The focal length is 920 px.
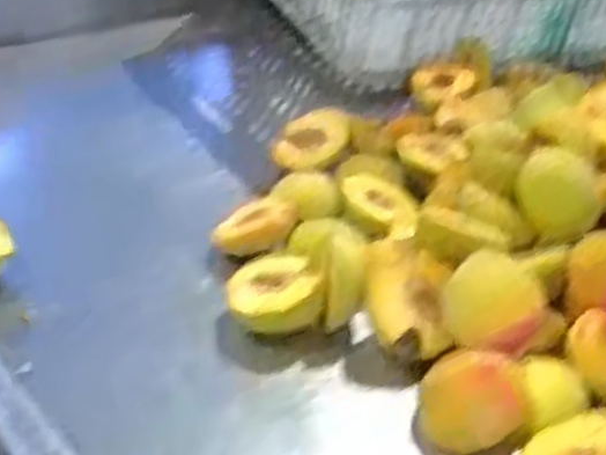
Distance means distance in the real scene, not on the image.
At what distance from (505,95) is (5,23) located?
487 mm

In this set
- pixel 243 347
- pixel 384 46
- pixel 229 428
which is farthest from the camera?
pixel 384 46

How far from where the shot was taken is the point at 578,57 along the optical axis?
3.472ft

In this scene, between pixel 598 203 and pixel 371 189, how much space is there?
162 mm

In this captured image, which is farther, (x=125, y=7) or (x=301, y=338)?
(x=125, y=7)

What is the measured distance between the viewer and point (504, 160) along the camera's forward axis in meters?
0.661

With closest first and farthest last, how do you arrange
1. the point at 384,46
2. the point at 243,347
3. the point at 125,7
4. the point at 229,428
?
1. the point at 229,428
2. the point at 243,347
3. the point at 384,46
4. the point at 125,7

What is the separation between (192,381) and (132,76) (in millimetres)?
448

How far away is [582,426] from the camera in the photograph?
18.94 inches

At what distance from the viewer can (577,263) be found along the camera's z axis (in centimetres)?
60.5

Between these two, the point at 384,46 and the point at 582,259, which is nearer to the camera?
the point at 582,259

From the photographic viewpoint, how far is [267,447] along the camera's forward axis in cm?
48.5

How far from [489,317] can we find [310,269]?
0.115m

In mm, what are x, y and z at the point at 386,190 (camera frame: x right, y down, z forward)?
(63, -27, 694)

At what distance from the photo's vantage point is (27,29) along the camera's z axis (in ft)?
3.062

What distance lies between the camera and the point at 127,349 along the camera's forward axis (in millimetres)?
560

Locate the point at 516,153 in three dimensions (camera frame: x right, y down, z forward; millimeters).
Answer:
(151, -52, 660)

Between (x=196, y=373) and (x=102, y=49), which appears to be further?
(x=102, y=49)

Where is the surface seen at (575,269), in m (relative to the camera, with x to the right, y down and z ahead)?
(0.178, 0.028, 0.605)

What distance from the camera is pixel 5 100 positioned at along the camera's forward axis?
2.966 feet

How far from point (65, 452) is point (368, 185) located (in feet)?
1.068

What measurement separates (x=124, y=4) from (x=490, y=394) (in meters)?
0.688

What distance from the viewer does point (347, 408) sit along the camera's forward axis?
0.518 metres
